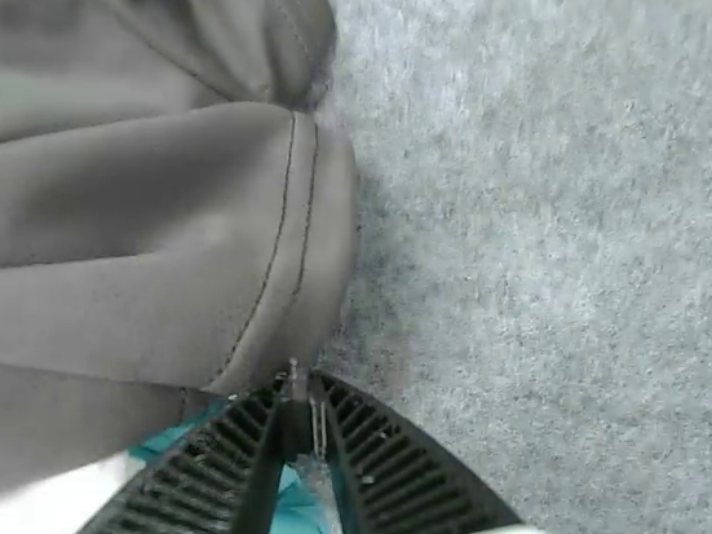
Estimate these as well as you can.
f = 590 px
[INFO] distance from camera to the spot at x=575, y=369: 213 millimeters
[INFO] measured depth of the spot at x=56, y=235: 124 millimeters
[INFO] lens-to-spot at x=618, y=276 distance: 206 millimeters
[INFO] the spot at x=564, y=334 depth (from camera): 210 millimeters
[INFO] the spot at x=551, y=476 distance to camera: 223 millimeters
